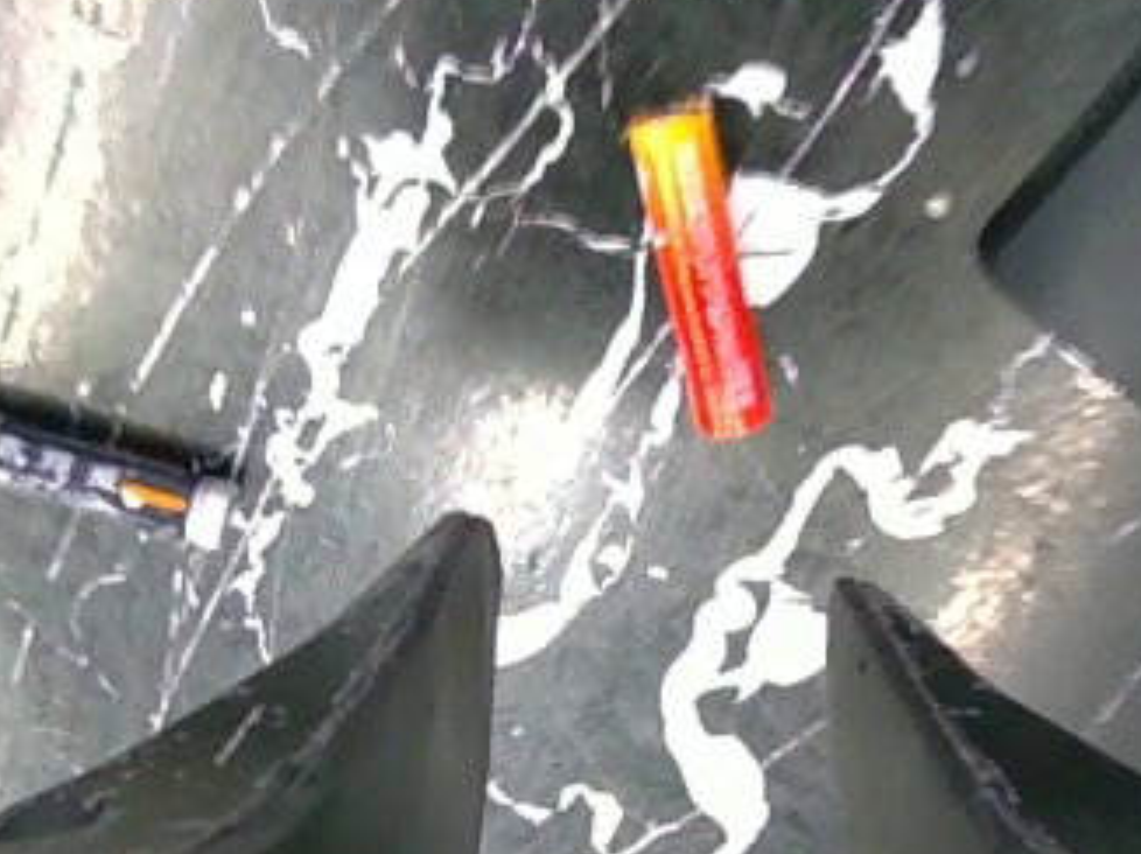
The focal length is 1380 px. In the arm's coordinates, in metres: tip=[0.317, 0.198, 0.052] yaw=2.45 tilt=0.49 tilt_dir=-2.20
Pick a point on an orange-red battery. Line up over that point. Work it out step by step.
Orange-red battery: at (677, 145)
Spot straight below the gripper: (669, 451)
Offset right in the picture ≈ 0.001 m
Offset up in the picture ≈ 0.045 m
Picture right, in the arm's axes = (cos(yaw), sin(yaw)) = (cos(2.45), sin(2.45)) = (-0.770, 0.638)
Picture up, in the arm's axes = (-sin(yaw), cos(yaw)) = (-0.638, -0.770)
Move = offset right · picture right + offset up · picture up = 0.001 · (-0.770, 0.638) + 0.045 · (-0.638, -0.770) = (-0.029, -0.034) m
Target = tip + move = (0.317, 0.198) + (-0.029, -0.034) = (0.288, 0.164) m
Distance to move = √((-0.029)² + (-0.034)²) = 0.045 m
Lined up before the move (within 0.02 m)? 0.045 ≥ 0.02, so no
